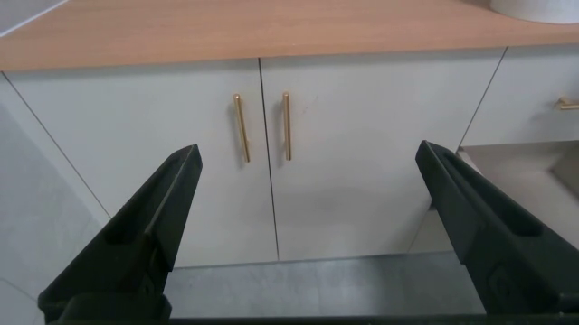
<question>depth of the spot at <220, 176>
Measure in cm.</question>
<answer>61.0 cm</answer>
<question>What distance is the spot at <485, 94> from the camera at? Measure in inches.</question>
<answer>20.5 in</answer>
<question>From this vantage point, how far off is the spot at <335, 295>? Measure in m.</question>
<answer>0.914 m</answer>
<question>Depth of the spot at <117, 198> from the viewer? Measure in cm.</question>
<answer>62.9 cm</answer>
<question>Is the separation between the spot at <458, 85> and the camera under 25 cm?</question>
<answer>Nope</answer>
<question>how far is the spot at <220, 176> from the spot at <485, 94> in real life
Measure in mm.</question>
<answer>526 mm</answer>
